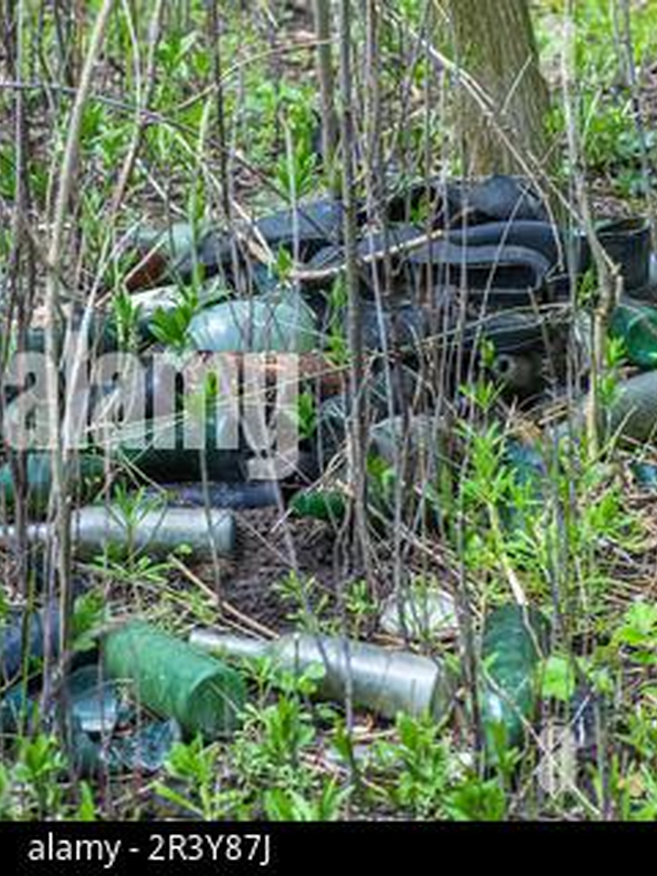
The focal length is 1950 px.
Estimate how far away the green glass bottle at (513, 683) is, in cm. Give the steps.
Edges: (516, 603), (490, 744)
True size ~ 22.5 cm
Size in pixels = sqrt((516 - 490)**2 + (744 - 603)**2) = 143 px
Distance from the camera = focal length * true size / size in pixels = 1950 * 22.5 / 143 = 306.8 cm
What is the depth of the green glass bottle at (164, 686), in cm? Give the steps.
Edges: (102, 636), (237, 715)
True size ~ 24.9 cm
Size in pixels = sqrt((237 - 102)**2 + (715 - 636)**2) = 156 px
Distance from the camera = focal length * true size / size in pixels = 1950 * 24.9 / 156 = 311.2 cm
